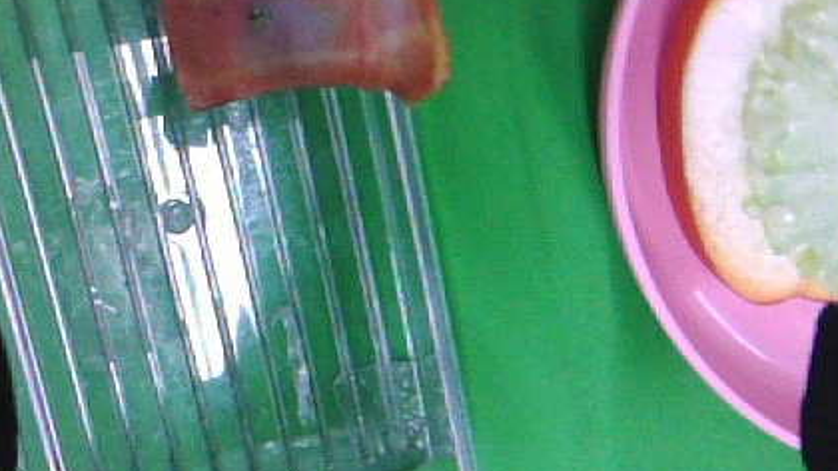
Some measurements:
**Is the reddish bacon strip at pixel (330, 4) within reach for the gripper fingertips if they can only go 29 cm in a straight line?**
Yes

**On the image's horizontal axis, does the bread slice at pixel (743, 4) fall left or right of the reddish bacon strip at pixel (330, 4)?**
Right

